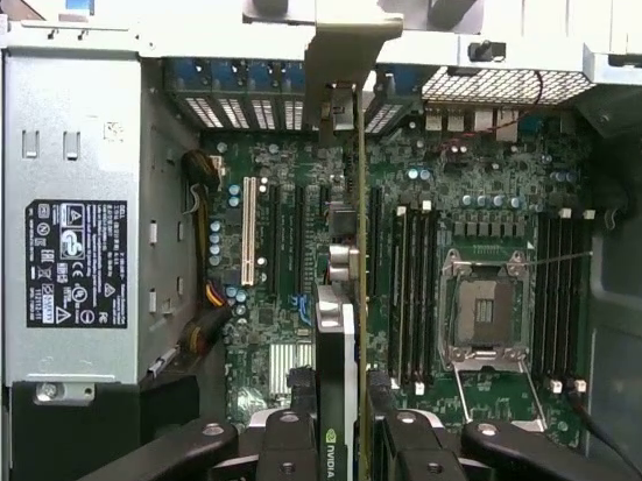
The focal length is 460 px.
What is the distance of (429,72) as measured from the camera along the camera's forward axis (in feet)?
0.887

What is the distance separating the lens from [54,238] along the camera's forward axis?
0.226m

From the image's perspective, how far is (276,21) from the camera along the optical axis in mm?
394

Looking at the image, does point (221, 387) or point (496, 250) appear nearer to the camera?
point (221, 387)

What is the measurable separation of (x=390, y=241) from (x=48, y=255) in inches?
9.86

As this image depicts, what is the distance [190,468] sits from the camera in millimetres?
88

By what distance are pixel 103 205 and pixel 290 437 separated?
17.6cm

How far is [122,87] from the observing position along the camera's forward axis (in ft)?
0.746

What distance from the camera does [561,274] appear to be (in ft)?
1.279

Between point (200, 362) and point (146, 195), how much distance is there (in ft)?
0.374

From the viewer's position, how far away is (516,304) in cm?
39.1

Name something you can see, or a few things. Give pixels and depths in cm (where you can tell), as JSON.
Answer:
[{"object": "bare CPU socket", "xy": [485, 308], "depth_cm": 38.8}, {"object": "power supply", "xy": [70, 261], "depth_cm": 22.7}, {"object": "gpu", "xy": [334, 353], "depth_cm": 13.2}, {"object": "silver bracket", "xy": [345, 62]}]

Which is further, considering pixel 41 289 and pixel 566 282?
pixel 566 282

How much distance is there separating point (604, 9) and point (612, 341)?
0.963 feet

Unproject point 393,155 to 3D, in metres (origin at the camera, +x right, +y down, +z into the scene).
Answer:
(0.060, -0.071, 0.383)

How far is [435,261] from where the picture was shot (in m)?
0.383

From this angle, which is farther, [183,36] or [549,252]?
[549,252]

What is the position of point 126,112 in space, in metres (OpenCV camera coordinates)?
(-0.098, -0.064, 0.228)
